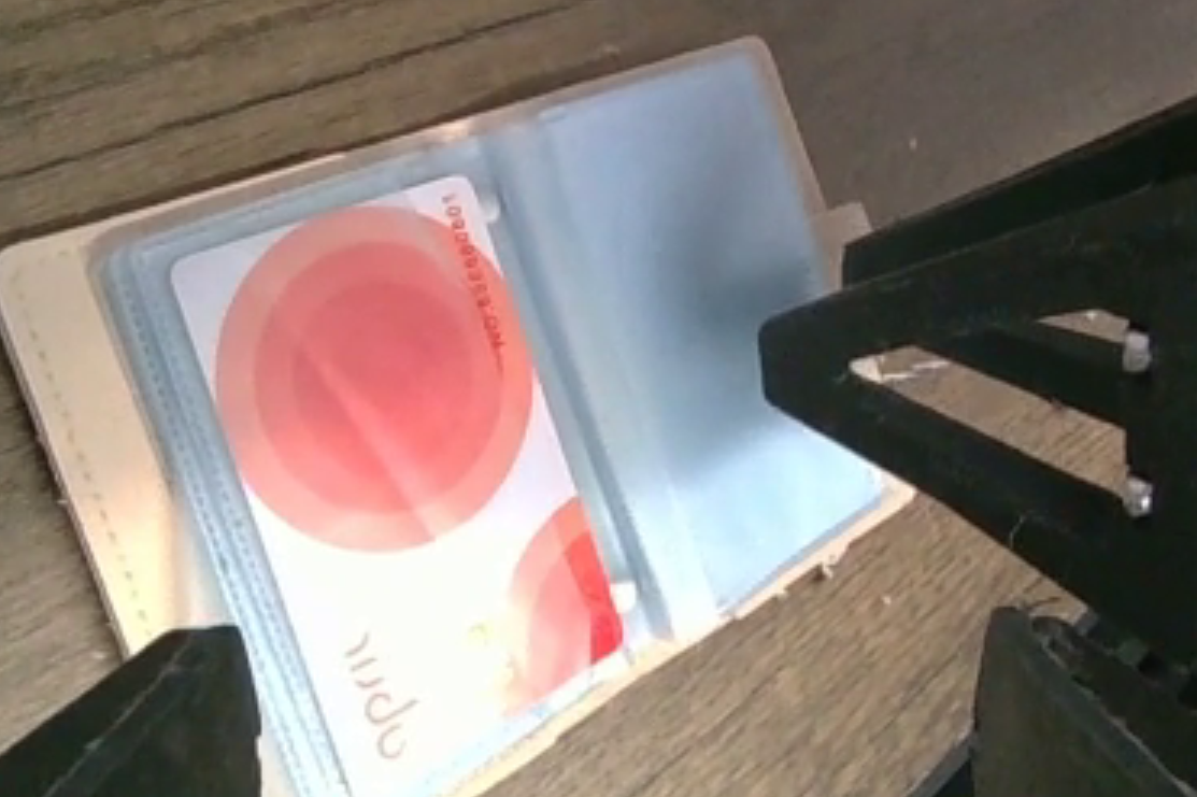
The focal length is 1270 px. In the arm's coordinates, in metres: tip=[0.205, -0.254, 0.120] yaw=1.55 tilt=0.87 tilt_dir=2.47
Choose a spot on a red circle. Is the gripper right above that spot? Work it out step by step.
Red circle: pixel (372, 353)
Where the gripper would land: (189, 619)
Error right in the image ≈ 0.026 m
Error up in the image ≈ 0.039 m
Image right, in the arm's axes = (cos(yaw), sin(yaw)) = (cos(1.55), sin(1.55)) = (0.021, 1.000)
Image up, in the arm's axes = (-sin(yaw), cos(yaw)) = (-1.000, 0.021)
Move = error right × image right + error up × image up = 0.026 × (0.021, 1.000) + 0.039 × (-1.000, 0.021) = (-0.038, 0.027) m
New position = tip + move = (0.205, -0.254) + (-0.038, 0.027) = (0.167, -0.227) m
Length of the move = √((-0.038)² + 0.027²) = 0.047 m
Lined up (within 0.02 m)? 0.047 ≥ 0.02, so no
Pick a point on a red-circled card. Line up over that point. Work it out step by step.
Red-circled card: pixel (385, 417)
Where the gripper would land: (189, 619)
Error right in the image ≈ 0.028 m
Error up in the image ≈ 0.029 m
Image right, in the arm's axes = (cos(yaw), sin(yaw)) = (cos(1.55), sin(1.55)) = (0.021, 1.000)
Image up, in the arm's axes = (-sin(yaw), cos(yaw)) = (-1.000, 0.021)
Move = error right × image right + error up × image up = 0.028 × (0.021, 1.000) + 0.029 × (-1.000, 0.021) = (-0.028, 0.029) m
New position = tip + move = (0.205, -0.254) + (-0.028, 0.029) = (0.177, -0.225) m
Length of the move = √((-0.028)² + 0.029²) = 0.040 m
Lined up to begin with (within 0.02 m)? 0.040 ≥ 0.02, so no
